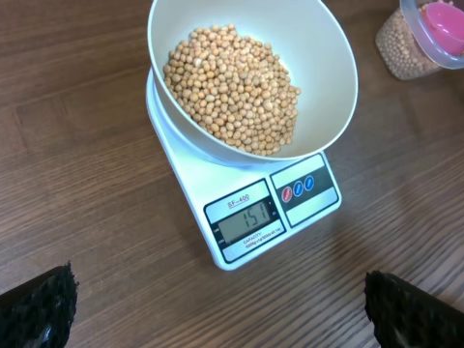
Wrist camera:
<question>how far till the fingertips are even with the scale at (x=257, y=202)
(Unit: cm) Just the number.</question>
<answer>17.7</answer>
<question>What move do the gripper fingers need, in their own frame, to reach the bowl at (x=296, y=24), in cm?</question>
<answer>right: 6.1 / up: 7.0 / forward: 24.1</answer>
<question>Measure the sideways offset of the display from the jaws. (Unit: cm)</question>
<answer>right: 1.9</answer>
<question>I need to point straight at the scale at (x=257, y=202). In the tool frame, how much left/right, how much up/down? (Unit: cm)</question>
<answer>right: 2.7 / down: 7.7</answer>
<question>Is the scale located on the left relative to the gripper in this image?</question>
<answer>No</answer>
